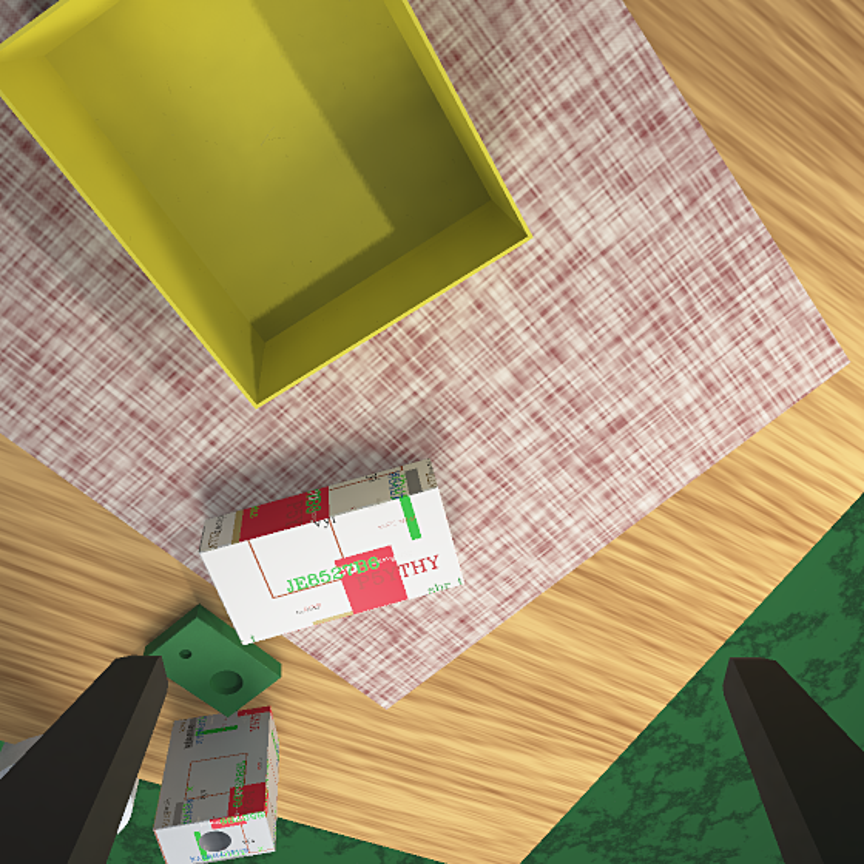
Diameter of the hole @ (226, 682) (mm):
20
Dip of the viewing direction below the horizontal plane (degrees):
61
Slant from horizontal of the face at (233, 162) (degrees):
0
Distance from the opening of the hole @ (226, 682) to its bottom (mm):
6
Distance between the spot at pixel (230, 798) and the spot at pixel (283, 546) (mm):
158
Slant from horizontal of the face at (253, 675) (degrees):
0
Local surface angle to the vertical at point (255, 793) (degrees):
0
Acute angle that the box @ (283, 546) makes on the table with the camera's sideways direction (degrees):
13
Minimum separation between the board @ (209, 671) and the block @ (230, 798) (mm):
7
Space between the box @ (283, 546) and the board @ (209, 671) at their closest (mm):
16
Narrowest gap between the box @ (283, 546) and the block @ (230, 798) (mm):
82
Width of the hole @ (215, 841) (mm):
18
